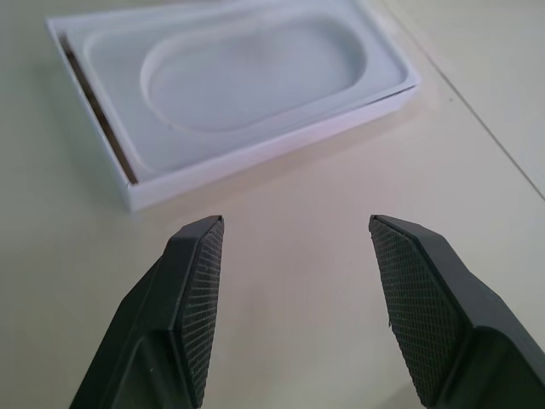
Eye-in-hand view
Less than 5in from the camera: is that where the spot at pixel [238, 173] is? no
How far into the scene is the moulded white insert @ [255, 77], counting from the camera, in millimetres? 204mm
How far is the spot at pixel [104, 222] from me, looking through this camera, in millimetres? 147mm
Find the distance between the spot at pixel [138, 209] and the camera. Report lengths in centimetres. 15.3cm
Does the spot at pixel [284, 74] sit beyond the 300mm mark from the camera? no
